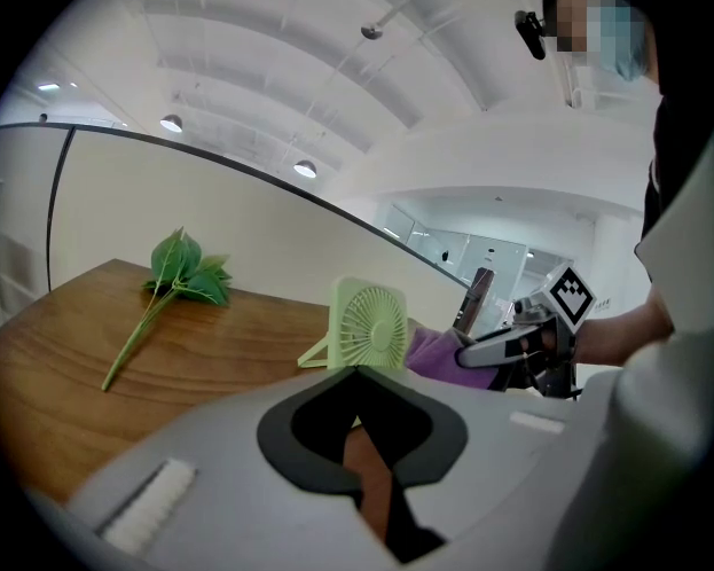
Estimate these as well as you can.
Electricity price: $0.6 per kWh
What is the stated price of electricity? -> The stated electricity price is $0.6 per kWh.
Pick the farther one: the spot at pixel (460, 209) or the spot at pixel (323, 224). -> the spot at pixel (460, 209)
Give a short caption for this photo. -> Gripper view of a tabletop workspace
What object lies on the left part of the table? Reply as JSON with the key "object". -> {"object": "a leafy green stem"}
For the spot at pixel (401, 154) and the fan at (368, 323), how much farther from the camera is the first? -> 2.50 m
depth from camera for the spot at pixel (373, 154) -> 3.41 m
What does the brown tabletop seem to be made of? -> The tabletop seems to be made of wood.
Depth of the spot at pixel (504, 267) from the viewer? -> 2.62 m
